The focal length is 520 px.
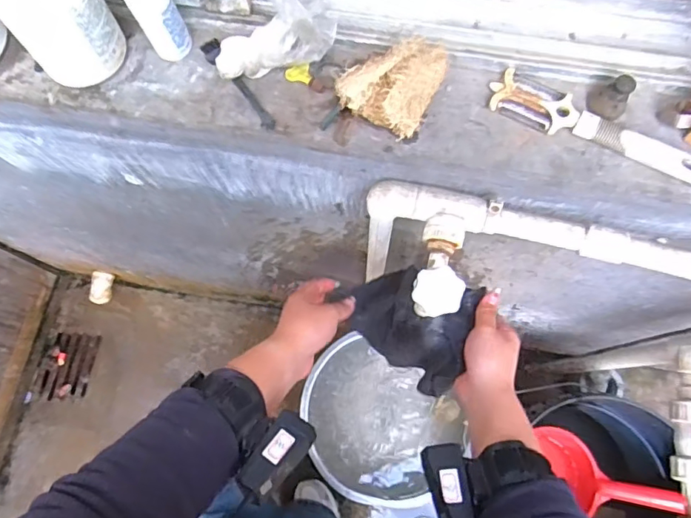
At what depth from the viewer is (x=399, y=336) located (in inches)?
24.71

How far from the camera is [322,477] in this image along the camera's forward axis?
50.51 inches

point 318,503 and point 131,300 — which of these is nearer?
point 318,503

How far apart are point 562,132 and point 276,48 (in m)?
0.272

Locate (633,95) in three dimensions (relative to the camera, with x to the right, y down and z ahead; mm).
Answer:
(268, -152, 491)

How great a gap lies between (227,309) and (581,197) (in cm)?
111.2

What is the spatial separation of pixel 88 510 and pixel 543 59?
1.672 ft

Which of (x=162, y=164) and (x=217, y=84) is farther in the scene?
(x=162, y=164)

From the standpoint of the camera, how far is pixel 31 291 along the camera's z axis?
51.92 inches

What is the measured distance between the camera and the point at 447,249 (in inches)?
19.99

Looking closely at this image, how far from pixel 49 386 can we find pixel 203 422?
50.43 inches

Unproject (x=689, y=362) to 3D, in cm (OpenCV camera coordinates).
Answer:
(49.1, 14.9, 75.8)

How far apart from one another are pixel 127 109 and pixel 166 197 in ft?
0.765

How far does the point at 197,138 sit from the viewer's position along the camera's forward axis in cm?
51.2

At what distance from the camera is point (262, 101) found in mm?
494

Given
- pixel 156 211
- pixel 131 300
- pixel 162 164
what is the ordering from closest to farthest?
pixel 162 164
pixel 156 211
pixel 131 300

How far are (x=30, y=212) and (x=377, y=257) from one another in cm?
63.4

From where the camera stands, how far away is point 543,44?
0.480 meters

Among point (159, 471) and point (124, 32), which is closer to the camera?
point (159, 471)

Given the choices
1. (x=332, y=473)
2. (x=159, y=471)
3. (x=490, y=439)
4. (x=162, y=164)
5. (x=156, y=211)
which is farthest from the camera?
(x=332, y=473)

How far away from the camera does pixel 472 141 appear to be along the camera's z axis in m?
0.479

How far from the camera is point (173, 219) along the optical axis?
0.810 m

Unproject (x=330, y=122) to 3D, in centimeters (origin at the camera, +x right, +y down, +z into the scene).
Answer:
(-1.4, -12.8, 48.7)
